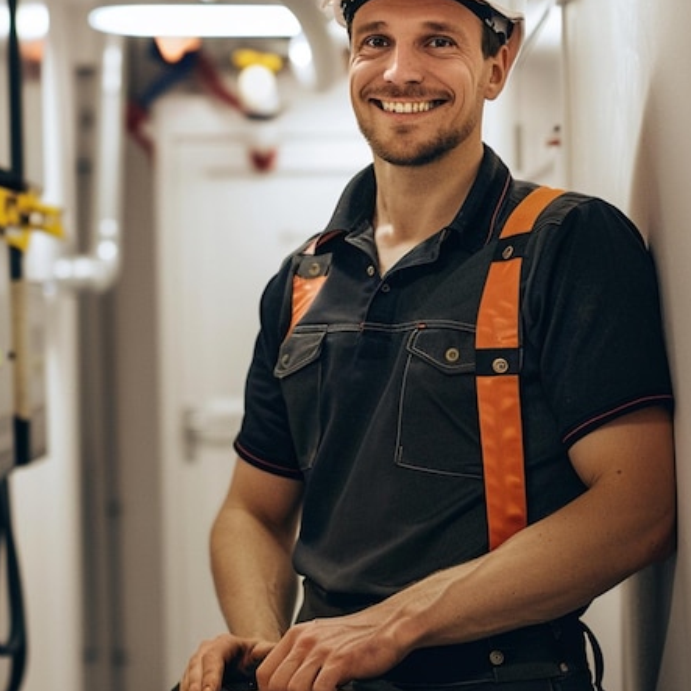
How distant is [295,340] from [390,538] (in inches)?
12.8

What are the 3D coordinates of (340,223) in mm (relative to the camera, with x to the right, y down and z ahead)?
(-7, -168, 1899)

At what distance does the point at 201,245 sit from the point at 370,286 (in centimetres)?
325

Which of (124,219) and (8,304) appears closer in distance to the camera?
(8,304)

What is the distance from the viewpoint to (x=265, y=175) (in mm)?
4990

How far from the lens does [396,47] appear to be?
1.77 metres

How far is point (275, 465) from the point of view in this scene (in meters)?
1.98

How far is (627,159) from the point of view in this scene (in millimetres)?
1949

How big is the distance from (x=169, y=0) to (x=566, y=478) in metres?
2.15

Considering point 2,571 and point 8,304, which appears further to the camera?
point 2,571

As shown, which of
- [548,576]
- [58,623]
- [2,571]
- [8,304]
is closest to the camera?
[548,576]

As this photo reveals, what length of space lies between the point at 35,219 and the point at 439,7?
2637 millimetres

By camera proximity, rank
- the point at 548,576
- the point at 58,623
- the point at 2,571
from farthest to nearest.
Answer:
the point at 58,623
the point at 2,571
the point at 548,576

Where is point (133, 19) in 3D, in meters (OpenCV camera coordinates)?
(-0.50, -0.77, 3.22)

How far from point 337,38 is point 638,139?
315cm

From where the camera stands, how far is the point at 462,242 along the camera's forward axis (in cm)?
174

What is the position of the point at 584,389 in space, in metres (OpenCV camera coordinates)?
(0.26, 0.05, 1.53)

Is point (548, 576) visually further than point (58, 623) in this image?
No

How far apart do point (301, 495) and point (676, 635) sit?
61 centimetres

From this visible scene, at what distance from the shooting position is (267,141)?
4952mm

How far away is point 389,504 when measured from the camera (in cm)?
167

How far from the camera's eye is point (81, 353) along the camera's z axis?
5218mm

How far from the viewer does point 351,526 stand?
1.69m
